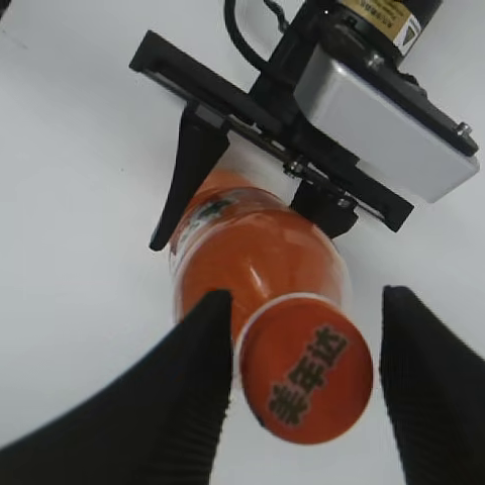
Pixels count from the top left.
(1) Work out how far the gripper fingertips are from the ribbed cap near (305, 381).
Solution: 1.8 centimetres
